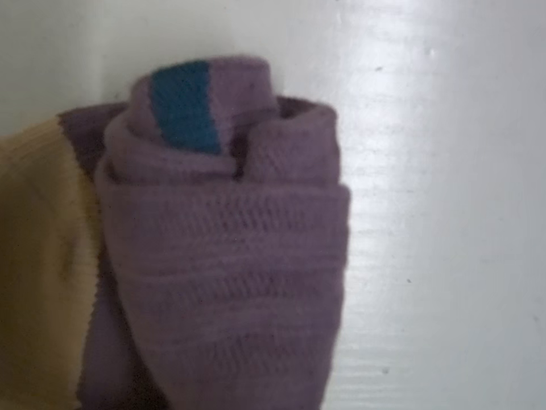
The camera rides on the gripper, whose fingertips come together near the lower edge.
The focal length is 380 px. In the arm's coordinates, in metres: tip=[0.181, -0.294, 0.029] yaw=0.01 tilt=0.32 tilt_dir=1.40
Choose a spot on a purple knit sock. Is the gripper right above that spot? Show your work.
Purple knit sock: pixel (240, 375)
Where the gripper would land: (241, 346)
Error right in the image ~ -0.003 m
Error up in the image ~ 0.025 m, after correcting for the viewing angle (in raw pixels, the point is below the landing spot)
Image right, in the arm's axes = (cos(yaw), sin(yaw)) = (cos(0.01), sin(0.01)) = (1.000, 0.010)
Image up, in the arm's axes = (-sin(yaw), cos(yaw)) = (-0.010, 1.000)
Move = error right * image right + error up * image up = -0.003 * (1.000, 0.010) + 0.025 * (-0.010, 1.000) = (-0.003, 0.025) m
Target = tip + move = (0.181, -0.294) + (-0.003, 0.025) = (0.178, -0.269) m
Distance to move = sqrt((-0.003)**2 + 0.025**2) = 0.025 m
Lined up (within 0.02 m)? 0.025 >= 0.02, so no
